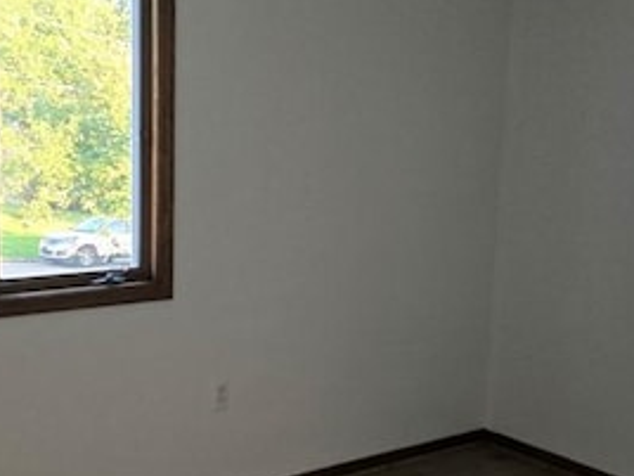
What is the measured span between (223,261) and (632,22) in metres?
1.90

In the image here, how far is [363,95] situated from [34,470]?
189 cm

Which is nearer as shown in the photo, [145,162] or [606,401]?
[145,162]

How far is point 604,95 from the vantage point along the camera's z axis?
3953mm

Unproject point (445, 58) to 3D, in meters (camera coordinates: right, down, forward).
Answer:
(0.55, -0.77, 4.08)

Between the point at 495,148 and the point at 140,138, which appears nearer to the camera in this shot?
the point at 140,138

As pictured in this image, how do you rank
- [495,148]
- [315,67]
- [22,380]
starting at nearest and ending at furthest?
[22,380] → [315,67] → [495,148]

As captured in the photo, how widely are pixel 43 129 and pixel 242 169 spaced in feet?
2.49

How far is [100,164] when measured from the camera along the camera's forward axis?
3.25 m

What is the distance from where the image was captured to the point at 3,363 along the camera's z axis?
3.02 metres

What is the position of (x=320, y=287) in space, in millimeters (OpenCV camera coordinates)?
(13, 202, 3817)

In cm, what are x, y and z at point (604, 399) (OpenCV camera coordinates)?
(122, 69, 402)

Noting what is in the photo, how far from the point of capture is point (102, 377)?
326 centimetres

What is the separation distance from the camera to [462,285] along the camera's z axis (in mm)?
4321

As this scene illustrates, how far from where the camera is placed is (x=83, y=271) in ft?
10.7

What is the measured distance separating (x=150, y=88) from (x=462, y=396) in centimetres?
212

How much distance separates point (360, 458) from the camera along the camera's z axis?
407 cm

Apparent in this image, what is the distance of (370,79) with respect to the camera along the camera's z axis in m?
3.84

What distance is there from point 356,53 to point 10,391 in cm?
184

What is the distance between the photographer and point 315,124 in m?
3.70

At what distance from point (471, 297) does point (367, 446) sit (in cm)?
85

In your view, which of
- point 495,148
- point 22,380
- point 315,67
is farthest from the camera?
point 495,148

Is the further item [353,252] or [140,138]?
[353,252]
